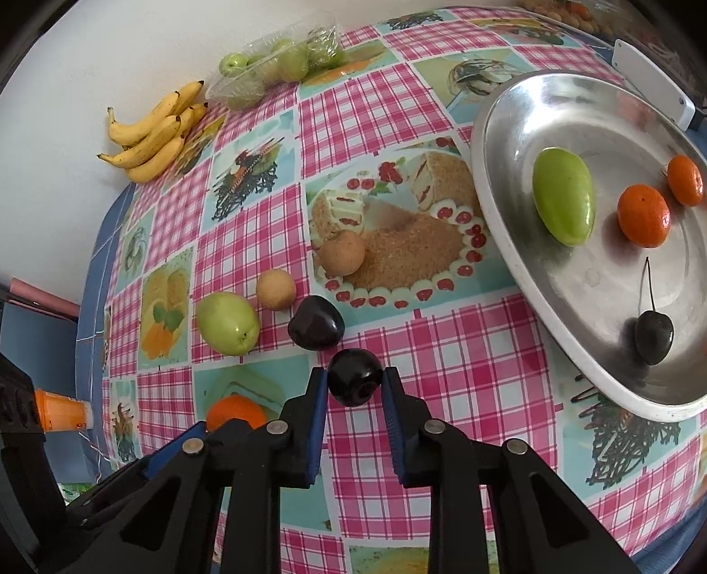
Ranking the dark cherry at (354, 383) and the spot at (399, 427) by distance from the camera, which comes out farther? The dark cherry at (354, 383).
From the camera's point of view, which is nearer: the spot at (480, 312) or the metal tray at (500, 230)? The metal tray at (500, 230).
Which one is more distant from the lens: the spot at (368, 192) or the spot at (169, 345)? The spot at (169, 345).
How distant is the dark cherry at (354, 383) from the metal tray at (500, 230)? Around 9.2cm.
